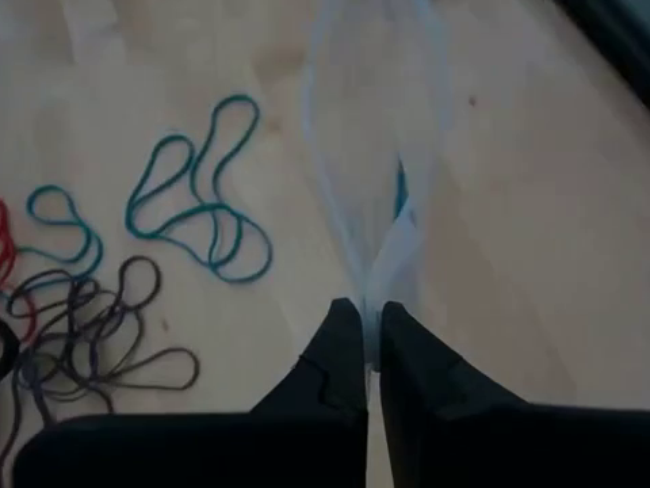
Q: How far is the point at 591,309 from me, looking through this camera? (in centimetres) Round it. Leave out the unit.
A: 24
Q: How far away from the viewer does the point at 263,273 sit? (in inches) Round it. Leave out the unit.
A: 11
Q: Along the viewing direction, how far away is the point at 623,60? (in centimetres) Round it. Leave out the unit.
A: 28
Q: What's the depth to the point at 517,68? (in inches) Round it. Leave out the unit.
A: 12
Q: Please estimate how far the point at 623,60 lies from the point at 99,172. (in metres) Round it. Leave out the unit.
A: 0.36
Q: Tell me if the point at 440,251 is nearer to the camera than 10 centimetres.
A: No
